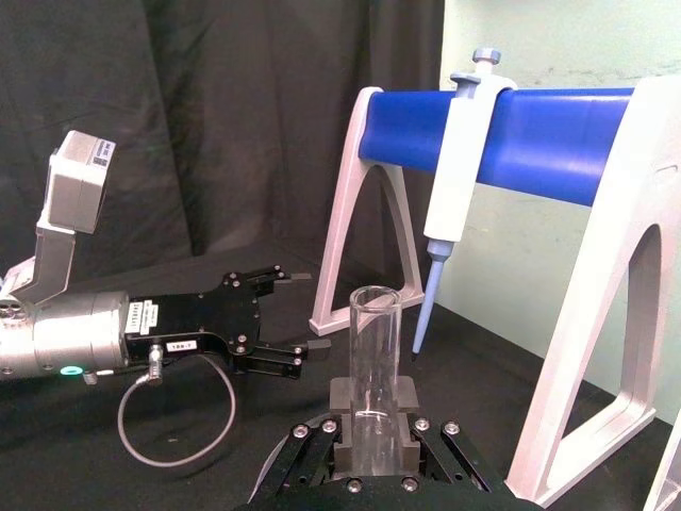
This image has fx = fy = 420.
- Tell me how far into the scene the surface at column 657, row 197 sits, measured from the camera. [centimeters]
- 23.5 centimeters
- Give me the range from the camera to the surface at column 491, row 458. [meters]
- 0.341 meters
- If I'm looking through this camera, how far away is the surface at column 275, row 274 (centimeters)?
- 37.6 centimeters
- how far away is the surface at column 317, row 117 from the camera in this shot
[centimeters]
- 76.3 centimeters
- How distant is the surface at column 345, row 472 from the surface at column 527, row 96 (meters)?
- 0.265 meters
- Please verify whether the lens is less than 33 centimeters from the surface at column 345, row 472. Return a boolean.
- true
